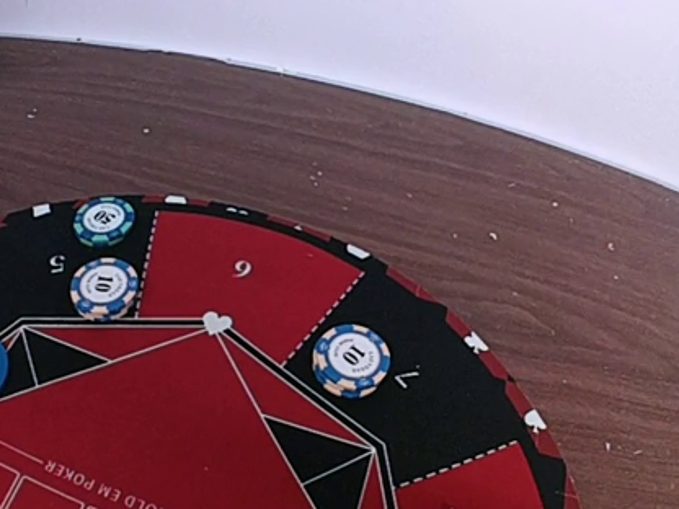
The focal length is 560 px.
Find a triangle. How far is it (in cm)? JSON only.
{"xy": [335, 495], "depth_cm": 25.3}
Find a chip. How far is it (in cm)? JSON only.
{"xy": [102, 219], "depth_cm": 34.2}
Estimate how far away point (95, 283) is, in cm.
30.4
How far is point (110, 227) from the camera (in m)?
0.339
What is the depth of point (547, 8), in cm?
42.1
